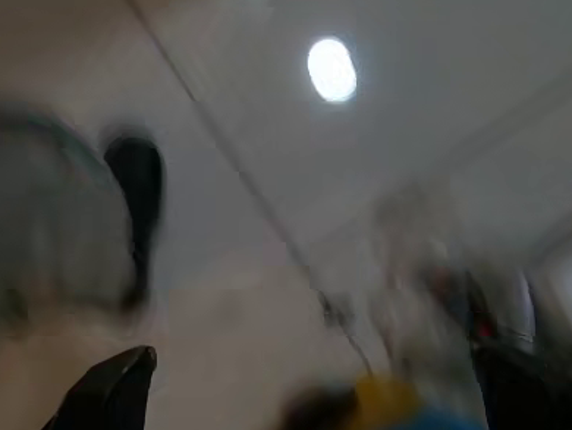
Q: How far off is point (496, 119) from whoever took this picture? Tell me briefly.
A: Its depth is about 63.2 cm.
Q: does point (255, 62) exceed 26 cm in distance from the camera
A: Yes
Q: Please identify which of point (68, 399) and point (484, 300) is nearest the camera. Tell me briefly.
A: Going with point (68, 399).
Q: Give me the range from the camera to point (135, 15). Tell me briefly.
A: Its depth is about 59.2 cm.
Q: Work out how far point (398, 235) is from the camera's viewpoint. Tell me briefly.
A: That's 62.6 cm.
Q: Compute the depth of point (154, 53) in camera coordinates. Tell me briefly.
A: 59.7 cm from the camera.
